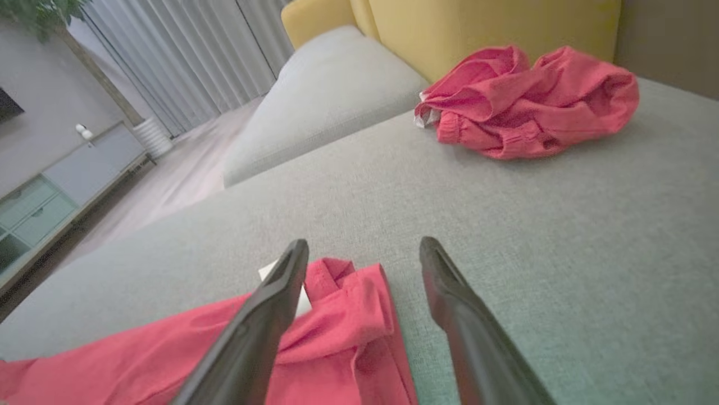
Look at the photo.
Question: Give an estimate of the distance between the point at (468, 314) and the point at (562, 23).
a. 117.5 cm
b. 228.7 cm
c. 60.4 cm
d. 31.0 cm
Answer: c.

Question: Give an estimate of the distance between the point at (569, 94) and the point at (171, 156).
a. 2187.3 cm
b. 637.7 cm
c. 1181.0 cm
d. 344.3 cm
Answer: d.

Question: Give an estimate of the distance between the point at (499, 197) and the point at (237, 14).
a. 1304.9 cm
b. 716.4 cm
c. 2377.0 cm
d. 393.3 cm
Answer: d.

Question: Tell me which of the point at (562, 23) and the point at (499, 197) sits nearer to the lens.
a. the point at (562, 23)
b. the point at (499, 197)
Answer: b.

